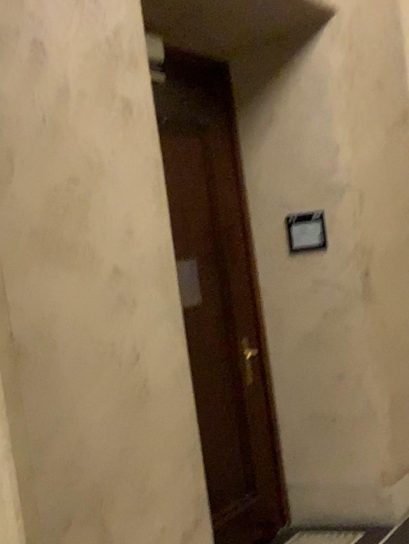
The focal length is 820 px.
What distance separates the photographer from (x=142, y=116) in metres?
2.71

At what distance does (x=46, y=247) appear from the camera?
7.43 feet

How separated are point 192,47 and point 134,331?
199 centimetres

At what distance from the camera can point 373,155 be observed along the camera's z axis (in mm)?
4516

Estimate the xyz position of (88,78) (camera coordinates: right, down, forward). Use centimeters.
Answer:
(-34, -57, 250)

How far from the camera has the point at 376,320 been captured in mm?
4317

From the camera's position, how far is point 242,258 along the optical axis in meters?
4.27

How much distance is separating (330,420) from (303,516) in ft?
1.91

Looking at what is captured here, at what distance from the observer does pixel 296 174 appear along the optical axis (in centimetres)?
431

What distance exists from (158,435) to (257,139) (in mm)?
2221

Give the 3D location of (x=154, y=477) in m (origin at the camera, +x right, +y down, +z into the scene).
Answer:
(-0.16, 0.65, 2.55)

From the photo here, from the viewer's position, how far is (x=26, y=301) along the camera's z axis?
2173 mm

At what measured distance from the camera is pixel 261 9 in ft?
12.7

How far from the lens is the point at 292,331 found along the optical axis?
14.4ft

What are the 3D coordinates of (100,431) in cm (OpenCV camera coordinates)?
(-30, 46, 237)
